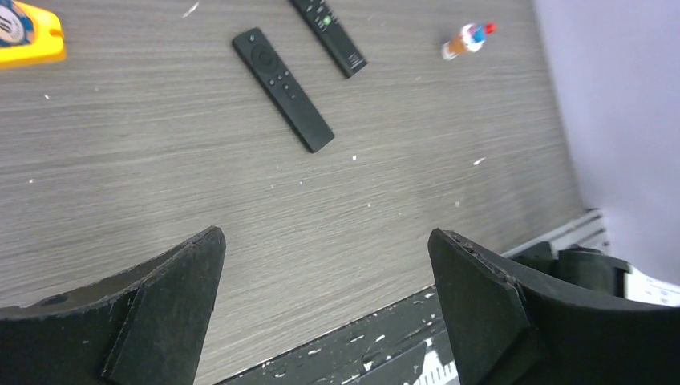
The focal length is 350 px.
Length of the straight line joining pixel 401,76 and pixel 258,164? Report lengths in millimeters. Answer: ~251 mm.
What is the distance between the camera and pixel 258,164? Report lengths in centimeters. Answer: ~37.5 cm.
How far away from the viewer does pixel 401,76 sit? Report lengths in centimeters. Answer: ~49.3 cm.
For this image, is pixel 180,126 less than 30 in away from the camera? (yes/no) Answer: Yes.
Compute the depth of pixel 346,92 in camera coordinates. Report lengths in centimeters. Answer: ~44.3 cm.
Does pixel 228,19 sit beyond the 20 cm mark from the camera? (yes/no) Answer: Yes.
